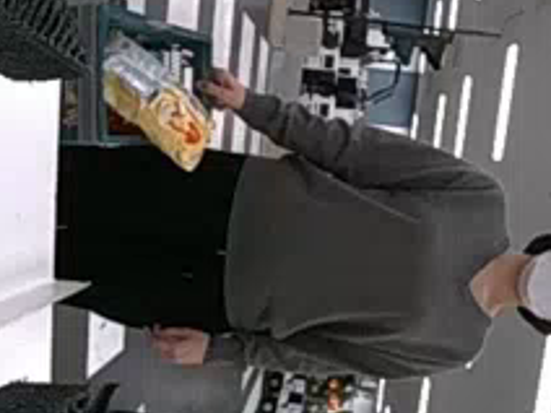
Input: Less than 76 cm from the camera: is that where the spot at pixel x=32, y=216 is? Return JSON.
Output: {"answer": true}
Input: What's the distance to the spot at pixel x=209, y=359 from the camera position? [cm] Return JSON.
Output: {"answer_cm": 115.3}
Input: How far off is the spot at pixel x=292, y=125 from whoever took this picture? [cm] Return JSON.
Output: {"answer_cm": 114.5}
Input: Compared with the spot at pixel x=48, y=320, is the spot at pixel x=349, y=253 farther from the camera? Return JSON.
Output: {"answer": true}
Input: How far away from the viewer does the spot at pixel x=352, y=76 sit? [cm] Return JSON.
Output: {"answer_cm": 981.5}
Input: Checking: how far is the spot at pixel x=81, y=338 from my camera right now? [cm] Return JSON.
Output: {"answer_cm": 243.3}
